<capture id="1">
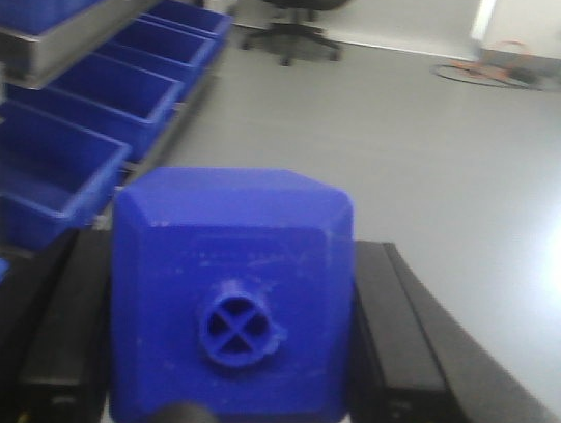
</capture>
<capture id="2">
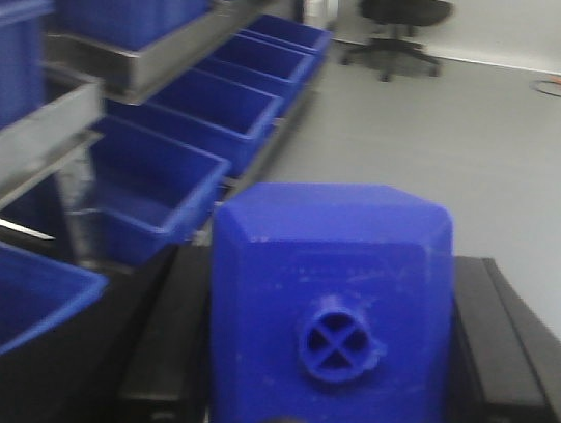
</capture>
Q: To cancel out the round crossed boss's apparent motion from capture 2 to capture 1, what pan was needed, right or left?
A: left
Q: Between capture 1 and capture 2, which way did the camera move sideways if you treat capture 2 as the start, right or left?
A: right
